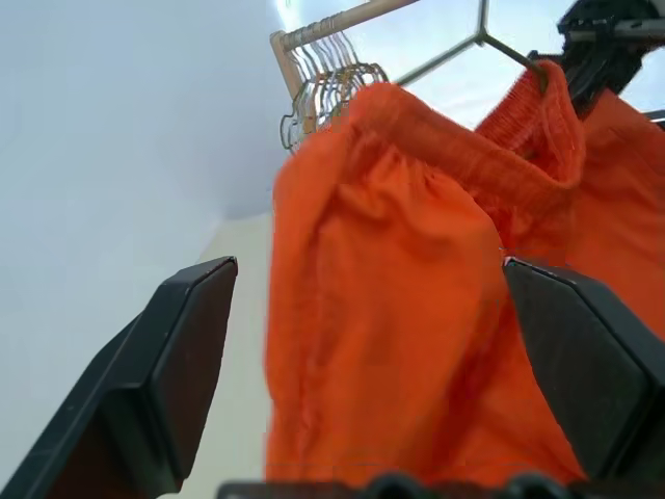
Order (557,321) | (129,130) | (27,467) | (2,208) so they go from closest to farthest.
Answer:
(27,467), (557,321), (2,208), (129,130)

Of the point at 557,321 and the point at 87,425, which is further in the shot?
the point at 557,321

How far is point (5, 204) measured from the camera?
51.9cm

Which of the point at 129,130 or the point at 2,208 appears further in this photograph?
the point at 129,130

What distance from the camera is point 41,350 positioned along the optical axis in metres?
0.526

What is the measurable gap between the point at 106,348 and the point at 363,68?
82.9cm

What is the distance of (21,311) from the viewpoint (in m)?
0.513

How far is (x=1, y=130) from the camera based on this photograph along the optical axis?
528 millimetres

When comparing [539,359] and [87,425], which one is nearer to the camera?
[87,425]

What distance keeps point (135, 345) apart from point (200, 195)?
0.824 m

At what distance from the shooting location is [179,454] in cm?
7.0

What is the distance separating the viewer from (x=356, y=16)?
712 mm

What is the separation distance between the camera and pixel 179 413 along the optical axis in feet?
0.229

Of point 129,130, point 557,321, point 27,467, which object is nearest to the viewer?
point 27,467

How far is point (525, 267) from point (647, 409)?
1.62 inches

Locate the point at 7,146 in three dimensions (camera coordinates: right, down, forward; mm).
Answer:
(-427, -139, 532)

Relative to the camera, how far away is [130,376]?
0.062 metres

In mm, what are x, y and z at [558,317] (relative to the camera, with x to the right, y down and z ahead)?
(46, 14, 83)

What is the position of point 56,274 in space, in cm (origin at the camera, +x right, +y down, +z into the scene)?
(-38.3, 3.3, 56.3)

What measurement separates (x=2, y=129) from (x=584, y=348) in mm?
682

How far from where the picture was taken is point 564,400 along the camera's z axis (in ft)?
0.262

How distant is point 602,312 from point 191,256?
0.794 m
